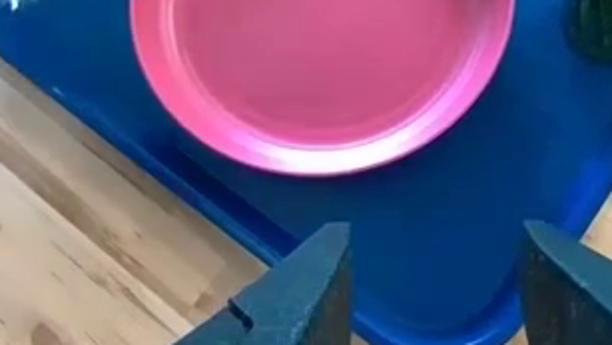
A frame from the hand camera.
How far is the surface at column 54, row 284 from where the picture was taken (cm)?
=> 44.9 cm
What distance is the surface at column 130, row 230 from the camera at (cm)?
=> 44.8 cm
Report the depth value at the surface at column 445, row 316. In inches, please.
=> 16.0 in
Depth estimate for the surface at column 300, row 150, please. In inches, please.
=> 16.5 in
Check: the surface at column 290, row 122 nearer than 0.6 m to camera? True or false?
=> true
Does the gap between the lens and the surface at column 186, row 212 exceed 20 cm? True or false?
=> true
